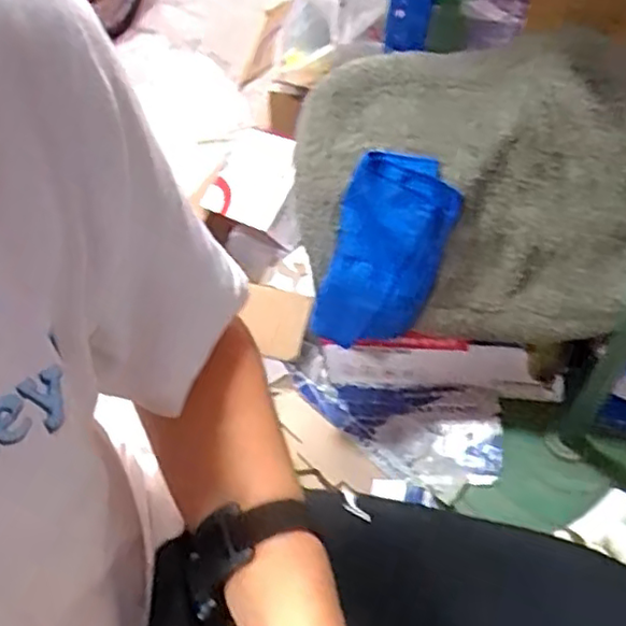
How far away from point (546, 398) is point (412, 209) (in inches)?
18.51

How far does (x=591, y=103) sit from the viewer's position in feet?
3.193

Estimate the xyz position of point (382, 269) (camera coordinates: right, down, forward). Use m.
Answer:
(0.102, -0.064, 1.023)

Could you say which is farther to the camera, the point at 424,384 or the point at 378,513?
the point at 424,384

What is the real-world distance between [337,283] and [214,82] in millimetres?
953

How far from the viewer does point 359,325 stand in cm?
108.0

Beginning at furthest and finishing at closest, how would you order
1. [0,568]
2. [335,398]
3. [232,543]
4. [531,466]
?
[335,398] → [531,466] → [232,543] → [0,568]

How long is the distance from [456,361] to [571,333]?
21.7cm

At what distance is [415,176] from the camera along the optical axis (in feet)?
3.190

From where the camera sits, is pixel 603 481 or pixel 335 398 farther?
pixel 335 398

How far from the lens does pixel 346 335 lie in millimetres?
1092

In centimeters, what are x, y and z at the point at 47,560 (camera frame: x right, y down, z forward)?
(-11.9, 11.2, 31.5)

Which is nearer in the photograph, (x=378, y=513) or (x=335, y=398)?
(x=378, y=513)

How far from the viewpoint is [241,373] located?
40.8 cm

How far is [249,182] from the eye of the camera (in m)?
1.769

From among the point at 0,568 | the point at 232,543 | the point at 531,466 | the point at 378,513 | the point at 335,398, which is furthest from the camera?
the point at 335,398

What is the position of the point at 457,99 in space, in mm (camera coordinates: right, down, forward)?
(211, -312, 1021)

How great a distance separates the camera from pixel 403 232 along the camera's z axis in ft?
3.262

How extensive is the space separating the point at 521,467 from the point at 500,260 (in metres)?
0.355

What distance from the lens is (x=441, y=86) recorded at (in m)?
1.030

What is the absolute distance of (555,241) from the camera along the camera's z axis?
3.315 ft

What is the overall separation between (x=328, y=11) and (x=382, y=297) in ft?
1.829

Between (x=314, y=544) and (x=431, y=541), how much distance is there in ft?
0.504
